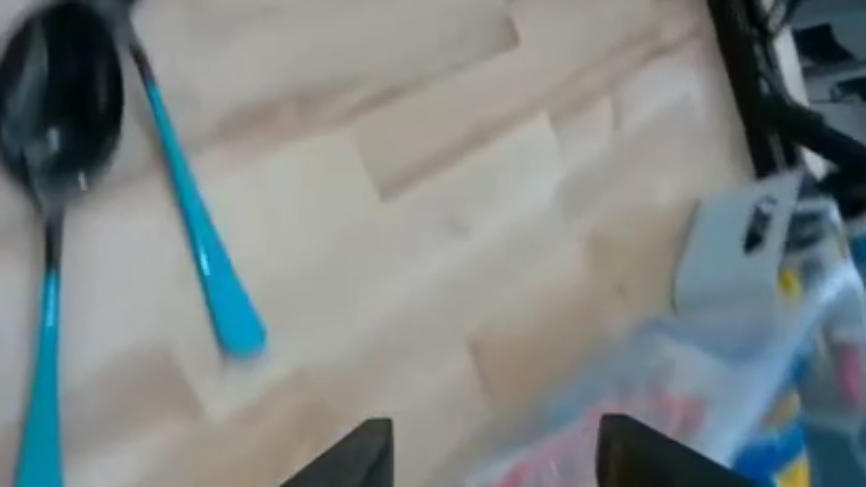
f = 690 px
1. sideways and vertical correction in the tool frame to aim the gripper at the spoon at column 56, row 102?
left by 13.6 centimeters, then up by 4.8 centimeters
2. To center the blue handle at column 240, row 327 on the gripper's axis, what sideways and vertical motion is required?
left by 9.1 centimeters, then down by 4.1 centimeters
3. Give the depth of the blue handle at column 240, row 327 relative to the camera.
around 28.0 centimeters
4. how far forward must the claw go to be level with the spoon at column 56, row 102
around 13.9 centimeters
